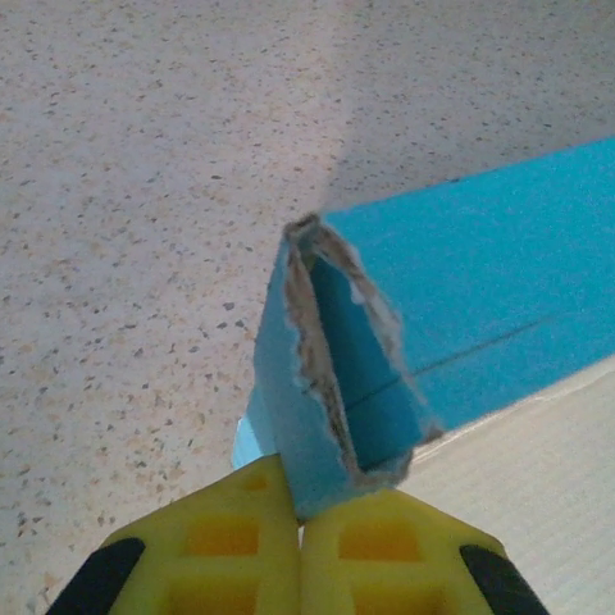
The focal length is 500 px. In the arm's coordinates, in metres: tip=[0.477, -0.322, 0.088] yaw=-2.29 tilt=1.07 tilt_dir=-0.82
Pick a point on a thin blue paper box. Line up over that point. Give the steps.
Thin blue paper box: pixel (501, 281)
Going straight down, the gripper lands at: (301, 490)
Error right in the image ≈ 0.027 m
Error up in the image ≈ 0.026 m
Image right, in the arm's axes = (cos(yaw), sin(yaw)) = (cos(-2.29), sin(-2.29)) = (-0.659, -0.752)
Image up, in the arm's axes = (-sin(yaw), cos(yaw)) = (0.752, -0.659)
Move = error right · image right + error up · image up = 0.027 · (-0.659, -0.752) + 0.026 · (0.752, -0.659) = (0.002, -0.037) m
Target = tip + move = (0.477, -0.322) + (0.002, -0.037) = (0.479, -0.359) m
Length of the move = √(0.002² + (-0.037)²) = 0.037 m
Already lined up (within 0.02 m)? 0.037 ≥ 0.02, so no
